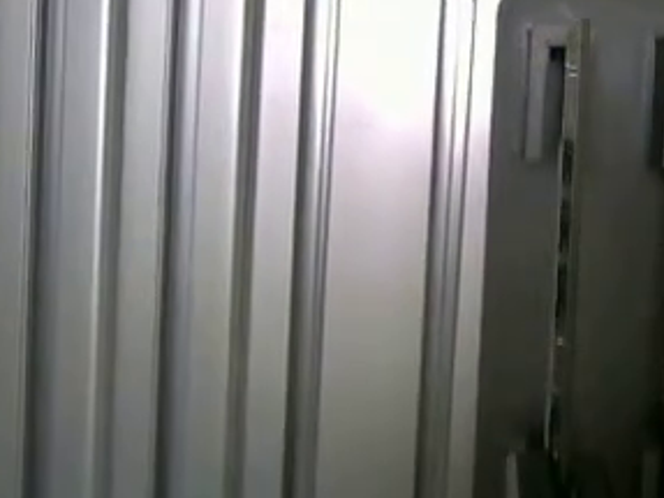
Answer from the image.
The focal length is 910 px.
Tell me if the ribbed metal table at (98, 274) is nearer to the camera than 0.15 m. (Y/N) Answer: N
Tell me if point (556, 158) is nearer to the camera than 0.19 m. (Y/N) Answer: N
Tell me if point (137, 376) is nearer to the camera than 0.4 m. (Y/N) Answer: Y
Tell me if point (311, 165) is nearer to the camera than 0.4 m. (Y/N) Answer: Y
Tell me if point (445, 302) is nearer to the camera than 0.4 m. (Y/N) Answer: Y
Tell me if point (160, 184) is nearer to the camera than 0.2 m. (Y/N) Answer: N
